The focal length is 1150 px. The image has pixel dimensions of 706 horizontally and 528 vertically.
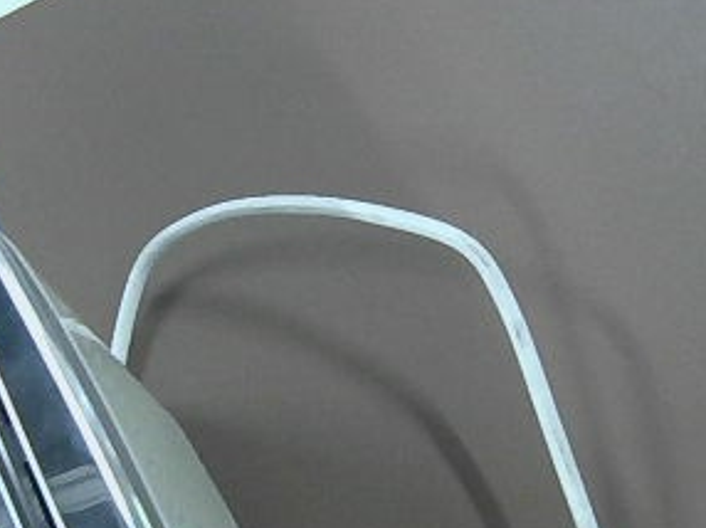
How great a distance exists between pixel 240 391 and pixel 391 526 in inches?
3.31

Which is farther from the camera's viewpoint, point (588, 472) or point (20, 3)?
point (20, 3)

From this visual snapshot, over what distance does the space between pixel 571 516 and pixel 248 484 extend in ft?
0.41

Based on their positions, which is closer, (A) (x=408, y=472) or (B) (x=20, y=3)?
(A) (x=408, y=472)

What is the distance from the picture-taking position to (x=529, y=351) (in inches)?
17.86

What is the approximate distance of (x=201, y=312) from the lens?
0.48 meters

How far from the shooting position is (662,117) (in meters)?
0.49

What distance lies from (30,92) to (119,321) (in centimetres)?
12.8

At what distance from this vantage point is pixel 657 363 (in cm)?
44.5

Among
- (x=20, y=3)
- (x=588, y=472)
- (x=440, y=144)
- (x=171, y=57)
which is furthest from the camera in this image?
(x=20, y=3)

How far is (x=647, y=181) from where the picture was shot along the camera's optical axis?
1.572 feet

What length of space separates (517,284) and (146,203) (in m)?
0.17

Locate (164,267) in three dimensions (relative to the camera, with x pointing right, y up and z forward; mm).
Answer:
(-80, -2, 493)

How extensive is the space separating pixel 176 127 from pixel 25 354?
10.07 inches

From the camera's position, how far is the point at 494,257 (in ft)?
1.55

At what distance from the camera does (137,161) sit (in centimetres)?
51.7

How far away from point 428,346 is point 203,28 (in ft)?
0.62

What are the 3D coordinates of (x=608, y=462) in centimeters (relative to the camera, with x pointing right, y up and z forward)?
(9.8, -7.6, 43.2)

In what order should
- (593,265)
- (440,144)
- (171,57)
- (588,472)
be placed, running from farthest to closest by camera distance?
(171,57) > (440,144) > (593,265) > (588,472)

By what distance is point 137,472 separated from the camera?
0.27 m

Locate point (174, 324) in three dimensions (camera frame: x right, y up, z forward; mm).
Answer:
(-75, -25, 481)

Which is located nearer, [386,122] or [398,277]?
[398,277]

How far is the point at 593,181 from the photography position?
48.2 centimetres
